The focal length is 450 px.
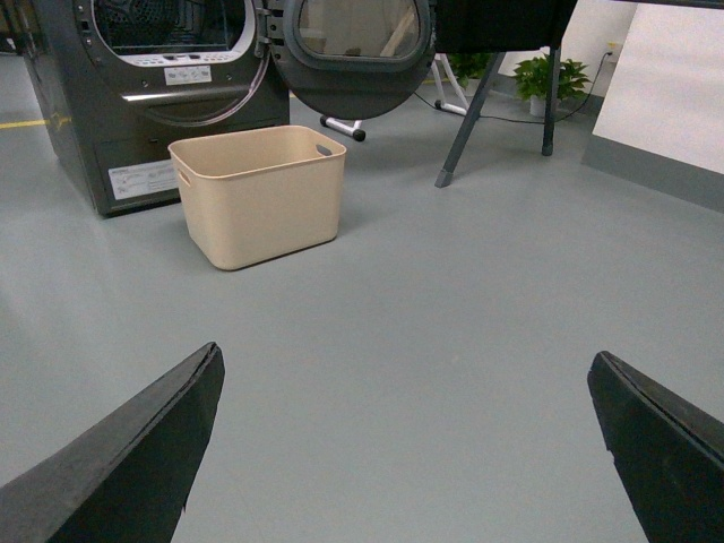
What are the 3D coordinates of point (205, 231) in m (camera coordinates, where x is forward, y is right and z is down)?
(1.043, -0.361, -0.108)

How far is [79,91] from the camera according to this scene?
3.435 feet

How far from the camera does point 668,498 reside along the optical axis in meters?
0.078

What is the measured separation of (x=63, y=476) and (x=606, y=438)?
99 mm

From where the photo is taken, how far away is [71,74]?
40.45 inches

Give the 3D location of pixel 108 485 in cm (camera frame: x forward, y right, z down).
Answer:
(6.2, -3.5, 2.9)

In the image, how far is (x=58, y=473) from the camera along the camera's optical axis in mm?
62

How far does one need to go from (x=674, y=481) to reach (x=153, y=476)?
0.088 meters

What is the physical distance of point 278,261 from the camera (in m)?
1.118

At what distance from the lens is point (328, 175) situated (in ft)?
3.578

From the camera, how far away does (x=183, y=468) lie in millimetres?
84

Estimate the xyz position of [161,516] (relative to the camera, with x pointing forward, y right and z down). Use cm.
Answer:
(7.8, -3.5, 4.1)

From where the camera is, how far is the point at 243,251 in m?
1.070

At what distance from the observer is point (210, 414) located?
9.4 centimetres

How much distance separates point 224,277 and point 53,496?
1018 millimetres
